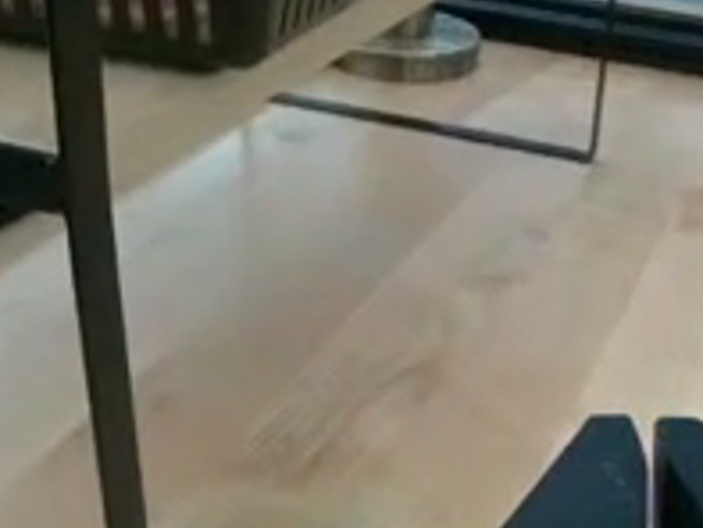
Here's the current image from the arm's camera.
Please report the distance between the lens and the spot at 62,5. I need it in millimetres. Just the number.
187
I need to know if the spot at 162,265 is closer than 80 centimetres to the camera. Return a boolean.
True
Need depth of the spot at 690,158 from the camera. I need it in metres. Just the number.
0.598
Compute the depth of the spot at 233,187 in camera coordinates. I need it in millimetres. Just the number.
552
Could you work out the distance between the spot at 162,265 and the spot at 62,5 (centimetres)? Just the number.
30.0
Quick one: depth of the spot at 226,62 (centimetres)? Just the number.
23.4
